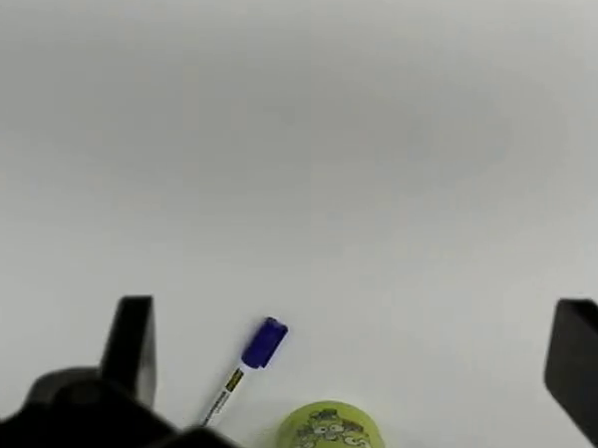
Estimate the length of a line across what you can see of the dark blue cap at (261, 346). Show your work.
Actual size ≈ 3.9 cm
Edge pixels: (249, 366), (278, 322)
Apparent size = sqrt((278 - 249)^2 + (366 - 322)^2) = 53 px
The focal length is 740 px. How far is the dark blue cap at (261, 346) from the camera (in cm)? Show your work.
Distance = focal length * actual size / apparent size = 740 * 3.9 / 53 = 54.5 cm
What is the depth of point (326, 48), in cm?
48.1
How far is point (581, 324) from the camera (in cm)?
14.6
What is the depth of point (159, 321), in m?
0.549
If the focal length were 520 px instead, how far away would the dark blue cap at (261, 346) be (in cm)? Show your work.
Distance = focal length * actual size / apparent size = 520 * 3.9 / 53 = 38.3 cm
